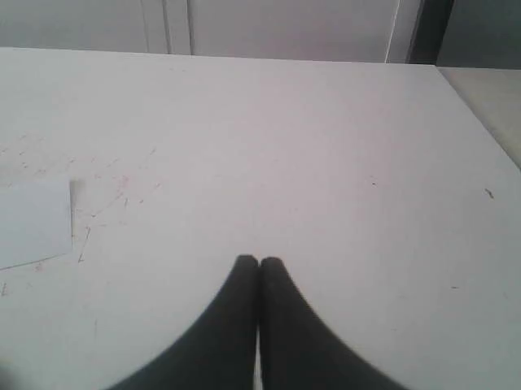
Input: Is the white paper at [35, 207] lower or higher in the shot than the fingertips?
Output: higher
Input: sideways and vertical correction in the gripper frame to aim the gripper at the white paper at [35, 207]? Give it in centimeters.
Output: 20.5 left, then 8.2 down
